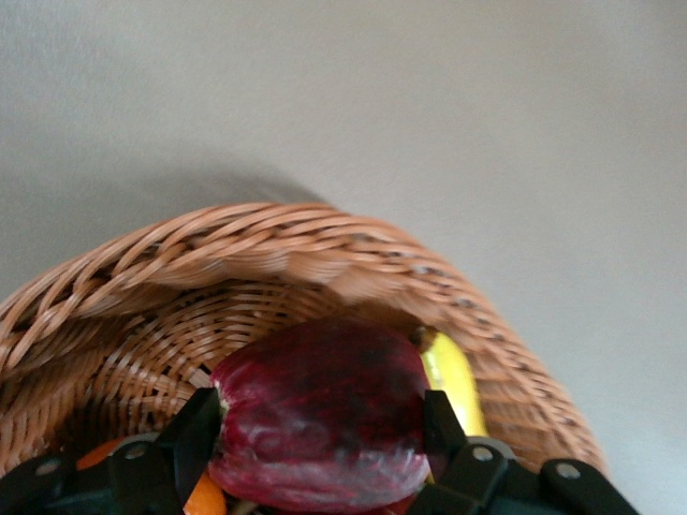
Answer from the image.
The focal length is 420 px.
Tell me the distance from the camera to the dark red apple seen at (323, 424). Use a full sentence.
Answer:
The z-distance from the camera to the dark red apple seen at (323, 424) is 136 mm.
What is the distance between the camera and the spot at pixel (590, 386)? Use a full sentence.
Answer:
The range from the camera to the spot at pixel (590, 386) is 294 mm.
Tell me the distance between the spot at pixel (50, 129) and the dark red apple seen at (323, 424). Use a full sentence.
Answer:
The straight-line distance between the spot at pixel (50, 129) and the dark red apple seen at (323, 424) is 162 mm.
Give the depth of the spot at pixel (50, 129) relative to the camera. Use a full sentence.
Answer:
The depth at the spot at pixel (50, 129) is 171 mm.
